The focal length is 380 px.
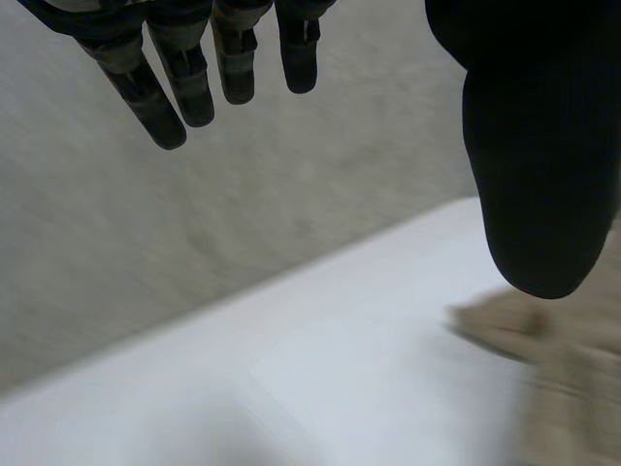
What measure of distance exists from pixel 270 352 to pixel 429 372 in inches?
7.14

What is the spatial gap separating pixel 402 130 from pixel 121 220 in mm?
552

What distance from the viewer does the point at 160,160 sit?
1.802ft

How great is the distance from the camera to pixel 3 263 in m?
0.467

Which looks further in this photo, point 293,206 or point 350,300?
point 293,206

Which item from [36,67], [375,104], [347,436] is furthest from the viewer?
[375,104]

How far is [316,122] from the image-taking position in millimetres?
673

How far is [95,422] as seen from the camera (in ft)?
1.261

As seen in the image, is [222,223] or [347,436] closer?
[347,436]

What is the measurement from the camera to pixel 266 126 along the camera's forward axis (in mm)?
626

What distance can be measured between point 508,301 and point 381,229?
398 millimetres

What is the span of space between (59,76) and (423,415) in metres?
0.561

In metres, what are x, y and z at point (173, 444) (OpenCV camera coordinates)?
(-0.124, 0.187, 0.339)

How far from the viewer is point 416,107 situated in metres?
0.791

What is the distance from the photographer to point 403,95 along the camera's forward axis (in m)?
0.767

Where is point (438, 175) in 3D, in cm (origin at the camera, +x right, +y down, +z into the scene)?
(28.6, -13.8, 85.9)

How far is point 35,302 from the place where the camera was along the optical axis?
48.9cm

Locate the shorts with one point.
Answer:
(553, 341)
